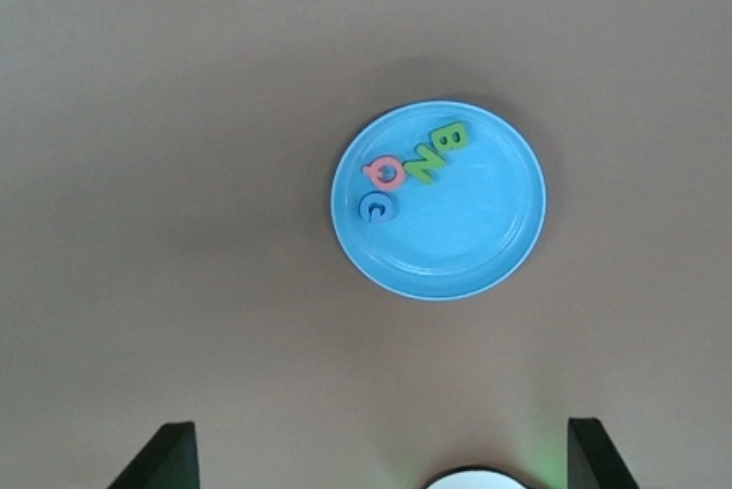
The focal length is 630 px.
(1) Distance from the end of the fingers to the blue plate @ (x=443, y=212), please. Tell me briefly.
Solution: Distance from the fingertips to the blue plate @ (x=443, y=212): 0.44 metres.
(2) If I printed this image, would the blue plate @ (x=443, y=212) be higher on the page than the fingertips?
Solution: Yes.
